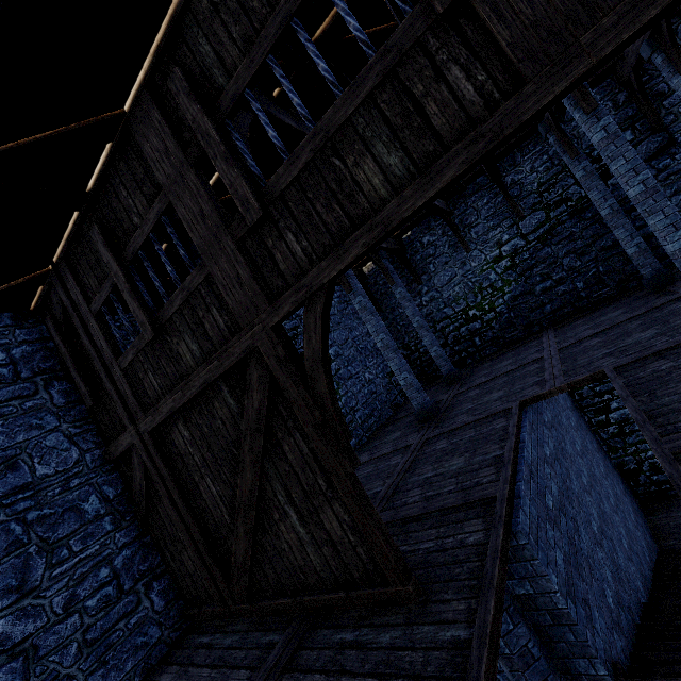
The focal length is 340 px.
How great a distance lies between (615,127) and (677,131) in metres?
6.25

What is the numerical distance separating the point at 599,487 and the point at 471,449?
15.5ft

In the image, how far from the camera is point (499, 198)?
12.4 m

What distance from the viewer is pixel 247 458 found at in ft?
12.8

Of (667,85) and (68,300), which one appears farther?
(667,85)

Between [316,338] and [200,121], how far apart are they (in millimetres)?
2271

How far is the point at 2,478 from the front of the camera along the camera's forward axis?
4.73 meters

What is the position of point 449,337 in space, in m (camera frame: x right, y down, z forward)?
(4.58, -0.11, 14.30)

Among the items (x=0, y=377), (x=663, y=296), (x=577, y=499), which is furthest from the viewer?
(x=663, y=296)

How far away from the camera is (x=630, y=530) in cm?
837

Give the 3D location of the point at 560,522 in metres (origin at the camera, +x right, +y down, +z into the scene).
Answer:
(3.07, 2.55, 4.75)

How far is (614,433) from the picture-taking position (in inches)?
477

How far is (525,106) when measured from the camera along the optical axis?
2.01 metres

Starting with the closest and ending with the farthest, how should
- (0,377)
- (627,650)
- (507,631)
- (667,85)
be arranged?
(507,631)
(627,650)
(0,377)
(667,85)

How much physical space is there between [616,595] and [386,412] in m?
8.17

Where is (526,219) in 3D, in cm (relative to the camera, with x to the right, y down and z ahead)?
(662, -431, 1214)

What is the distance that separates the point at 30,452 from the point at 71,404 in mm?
889

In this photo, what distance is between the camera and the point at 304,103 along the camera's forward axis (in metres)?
5.02

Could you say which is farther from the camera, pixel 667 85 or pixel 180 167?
pixel 667 85

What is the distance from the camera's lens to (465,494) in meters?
4.61

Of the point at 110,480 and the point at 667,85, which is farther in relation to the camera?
the point at 667,85

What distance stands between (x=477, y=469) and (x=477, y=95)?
15.7ft

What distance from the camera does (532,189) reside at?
1188 cm
